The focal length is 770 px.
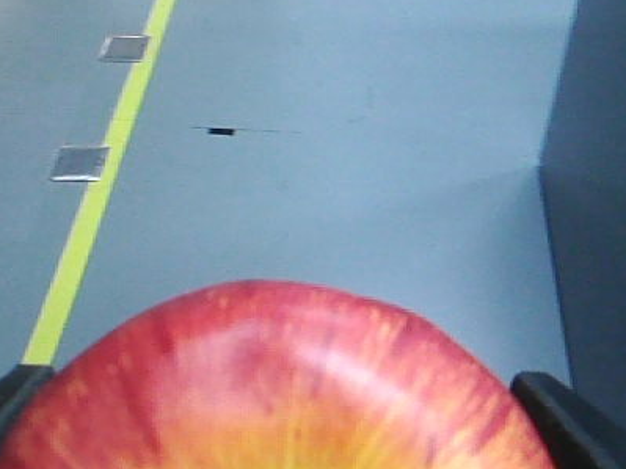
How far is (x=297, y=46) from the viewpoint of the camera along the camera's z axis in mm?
2040

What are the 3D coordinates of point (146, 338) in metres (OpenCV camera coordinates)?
(-0.021, 0.013, 0.099)

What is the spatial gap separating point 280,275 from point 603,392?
60.7 centimetres

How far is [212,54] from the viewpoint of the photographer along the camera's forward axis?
6.699 feet

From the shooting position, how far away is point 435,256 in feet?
5.095

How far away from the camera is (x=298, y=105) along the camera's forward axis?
1.879 meters

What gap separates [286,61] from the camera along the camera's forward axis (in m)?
1.998

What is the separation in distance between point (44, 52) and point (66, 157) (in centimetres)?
44.8

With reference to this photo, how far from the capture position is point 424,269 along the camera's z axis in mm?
1534

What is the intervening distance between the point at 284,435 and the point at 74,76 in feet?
6.781

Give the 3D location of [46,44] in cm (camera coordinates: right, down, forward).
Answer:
(-73.2, -52.2, 211.1)

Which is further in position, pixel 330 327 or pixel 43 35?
pixel 43 35

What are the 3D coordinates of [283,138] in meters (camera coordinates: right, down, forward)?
(-0.070, -0.224, 1.808)

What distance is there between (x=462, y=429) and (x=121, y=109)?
6.273 ft

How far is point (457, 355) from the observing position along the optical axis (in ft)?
0.343

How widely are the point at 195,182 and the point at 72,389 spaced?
1652mm

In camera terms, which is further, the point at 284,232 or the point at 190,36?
the point at 190,36

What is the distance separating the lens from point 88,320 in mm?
1496

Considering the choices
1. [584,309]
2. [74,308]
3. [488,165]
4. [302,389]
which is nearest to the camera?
[302,389]

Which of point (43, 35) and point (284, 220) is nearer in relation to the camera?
point (284, 220)

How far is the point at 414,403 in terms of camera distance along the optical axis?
9.5 centimetres

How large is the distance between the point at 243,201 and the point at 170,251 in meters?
0.199

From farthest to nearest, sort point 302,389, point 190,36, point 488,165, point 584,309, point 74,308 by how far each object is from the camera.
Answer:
point 190,36 > point 488,165 > point 74,308 > point 584,309 > point 302,389
